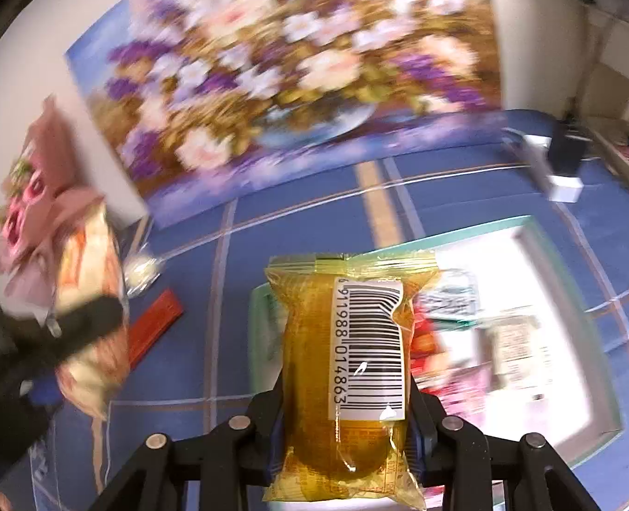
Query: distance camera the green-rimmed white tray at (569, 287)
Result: 18.0 cm.
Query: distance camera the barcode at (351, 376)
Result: 7.8 cm.
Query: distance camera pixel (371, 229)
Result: 31.6 cm.
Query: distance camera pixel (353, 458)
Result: 7.0 cm.
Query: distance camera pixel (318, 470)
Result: 7.1 cm.
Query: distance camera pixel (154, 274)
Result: 37.2 cm.
